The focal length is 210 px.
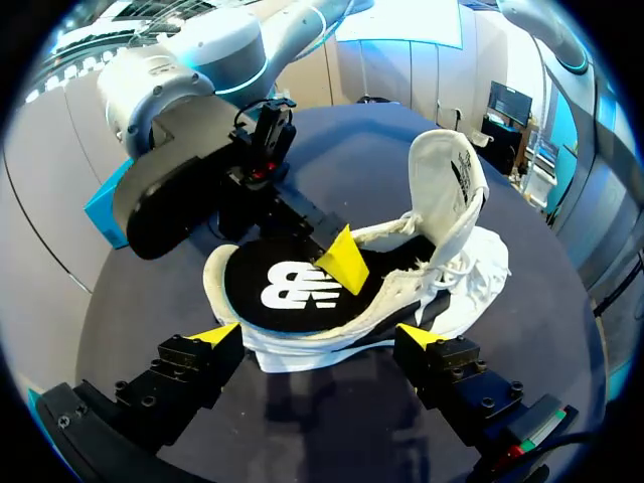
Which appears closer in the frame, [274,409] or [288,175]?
[274,409]

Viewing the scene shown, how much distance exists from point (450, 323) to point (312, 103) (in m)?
2.31

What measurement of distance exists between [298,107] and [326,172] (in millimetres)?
2019

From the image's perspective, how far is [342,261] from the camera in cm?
11.9

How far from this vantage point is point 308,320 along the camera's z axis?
0.11 metres

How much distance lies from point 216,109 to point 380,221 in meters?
0.24

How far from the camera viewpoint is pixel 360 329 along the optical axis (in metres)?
0.11

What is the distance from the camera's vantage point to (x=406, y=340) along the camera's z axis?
0.09 metres

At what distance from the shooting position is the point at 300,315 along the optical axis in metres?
0.11

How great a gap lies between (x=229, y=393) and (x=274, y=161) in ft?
0.68

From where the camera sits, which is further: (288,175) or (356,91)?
(356,91)

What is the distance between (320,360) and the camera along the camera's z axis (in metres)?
0.16

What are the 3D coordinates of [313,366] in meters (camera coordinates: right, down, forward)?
(-0.006, 0.104, 0.164)

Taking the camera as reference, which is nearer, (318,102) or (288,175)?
(288,175)

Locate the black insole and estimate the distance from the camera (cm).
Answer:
(291, 291), 12.0 cm

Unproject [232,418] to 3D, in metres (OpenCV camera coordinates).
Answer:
(-0.084, 0.164, 0.141)

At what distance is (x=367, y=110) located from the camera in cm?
67.6

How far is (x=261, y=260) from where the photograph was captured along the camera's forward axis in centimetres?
12.8
